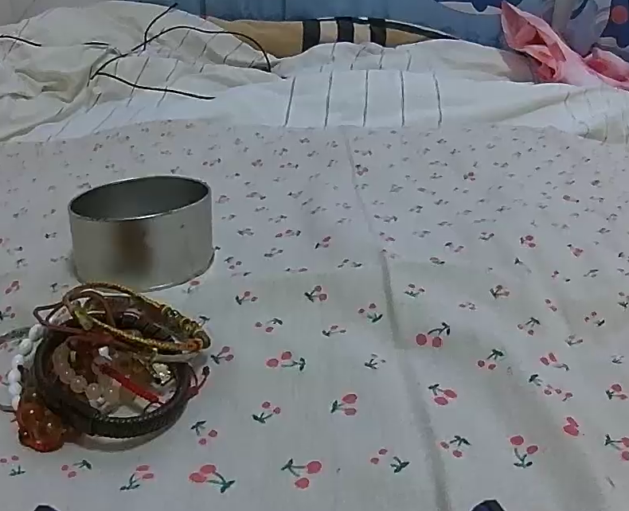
sensor-to-point at column 399, row 172 distance: 48.6 centimetres
proximity winner the point at column 399, row 51 vs the point at column 474, row 440: the point at column 474, row 440
distance from camera to the point at column 465, row 39: 109.5 centimetres
distance from camera to the point at column 150, row 319: 24.7 centimetres
the point at column 402, row 368 distance from viewpoint: 23.0 centimetres
measured depth of the point at column 461, row 91: 73.5 centimetres
